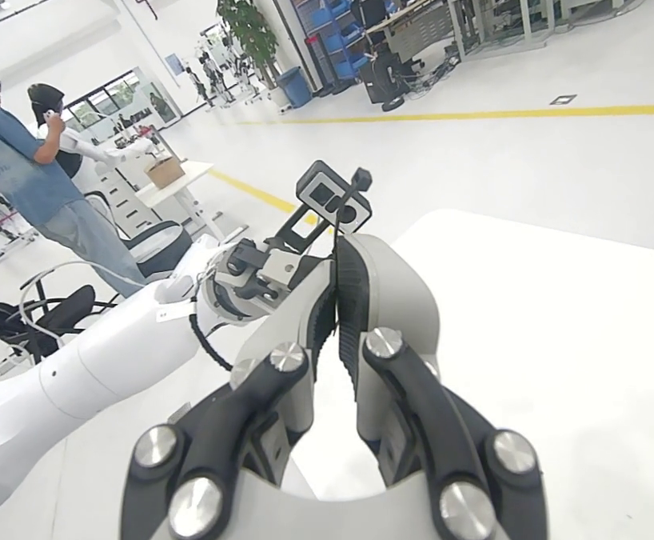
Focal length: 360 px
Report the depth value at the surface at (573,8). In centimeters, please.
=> 317.5 centimeters.
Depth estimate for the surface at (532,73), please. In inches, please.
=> 108.0 inches.
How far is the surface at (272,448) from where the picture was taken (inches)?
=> 3.2 inches.
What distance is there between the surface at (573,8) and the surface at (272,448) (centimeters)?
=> 458.7 centimeters.
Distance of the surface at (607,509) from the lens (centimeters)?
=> 35.4 centimeters.
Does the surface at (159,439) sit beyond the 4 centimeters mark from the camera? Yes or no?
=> Yes.
